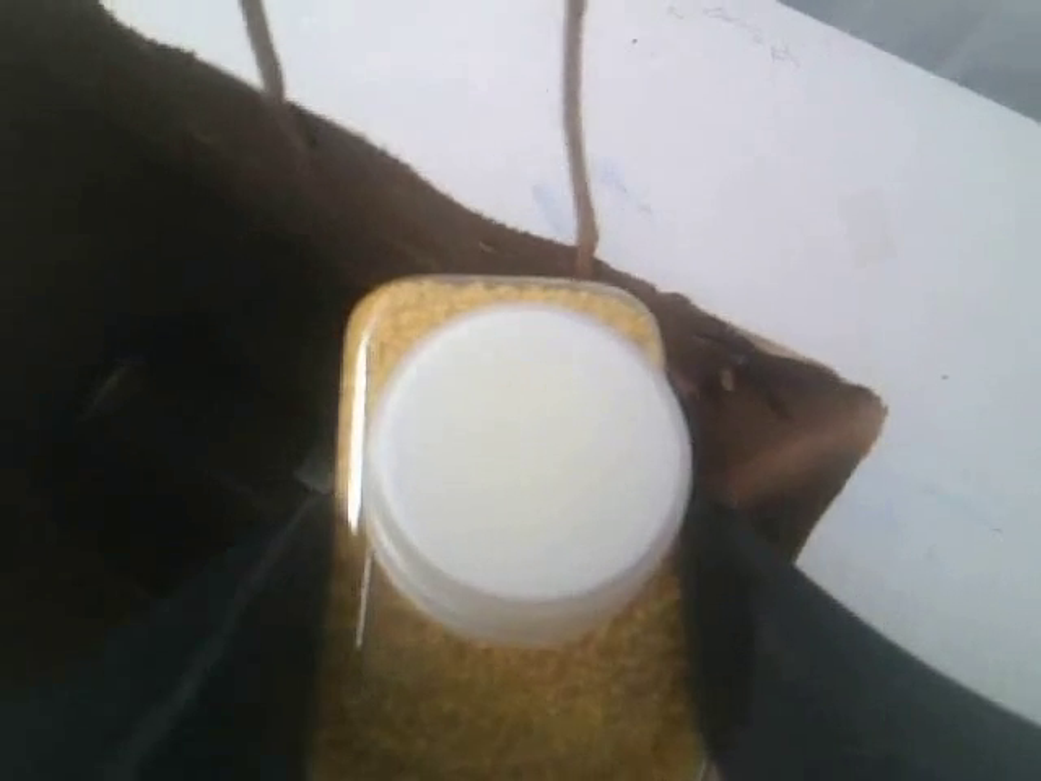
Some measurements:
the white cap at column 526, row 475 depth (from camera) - 10.6 centimetres
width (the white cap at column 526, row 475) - 4.3 centimetres
